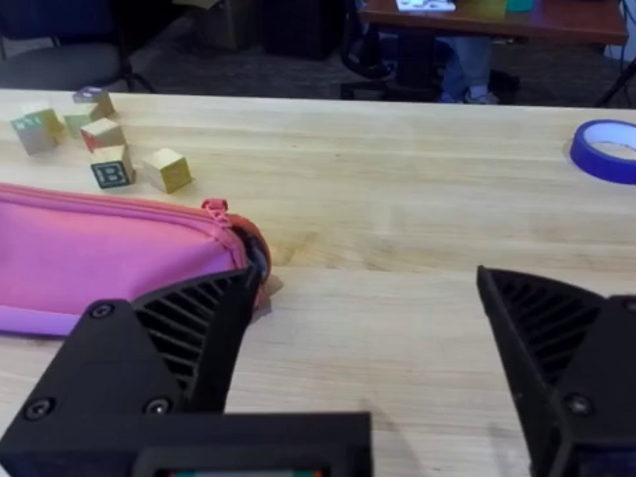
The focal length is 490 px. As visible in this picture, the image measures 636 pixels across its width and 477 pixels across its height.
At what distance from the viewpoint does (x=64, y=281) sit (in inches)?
13.43

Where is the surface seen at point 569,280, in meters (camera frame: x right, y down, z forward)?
(0.205, 0.034, 0.379)

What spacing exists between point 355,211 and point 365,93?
224.8 centimetres

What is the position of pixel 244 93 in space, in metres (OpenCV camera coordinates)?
(-0.405, -0.812, 2.746)

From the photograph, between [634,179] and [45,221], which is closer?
[45,221]

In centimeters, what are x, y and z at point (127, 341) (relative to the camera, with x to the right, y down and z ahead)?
(-5.1, 2.8, 13.7)

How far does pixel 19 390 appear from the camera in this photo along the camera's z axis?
34.0 cm

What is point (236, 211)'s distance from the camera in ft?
1.550

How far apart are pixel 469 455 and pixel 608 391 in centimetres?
20.4

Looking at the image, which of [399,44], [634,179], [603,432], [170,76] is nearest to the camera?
[603,432]

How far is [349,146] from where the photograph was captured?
0.552 meters

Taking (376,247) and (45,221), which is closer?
(45,221)

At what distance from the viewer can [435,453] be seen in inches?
11.24

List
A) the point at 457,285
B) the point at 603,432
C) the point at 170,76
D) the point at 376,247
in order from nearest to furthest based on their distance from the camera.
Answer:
1. the point at 603,432
2. the point at 457,285
3. the point at 376,247
4. the point at 170,76

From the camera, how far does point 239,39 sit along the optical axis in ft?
10.677

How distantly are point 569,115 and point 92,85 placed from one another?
5.793 feet

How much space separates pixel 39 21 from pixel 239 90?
98.5cm

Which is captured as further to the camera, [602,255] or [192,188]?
[192,188]

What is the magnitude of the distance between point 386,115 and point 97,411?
21.43 inches

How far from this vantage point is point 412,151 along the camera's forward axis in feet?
1.758

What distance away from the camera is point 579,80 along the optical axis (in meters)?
2.640

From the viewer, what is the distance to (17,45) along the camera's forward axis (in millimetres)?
3417

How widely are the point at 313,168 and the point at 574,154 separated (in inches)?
11.13
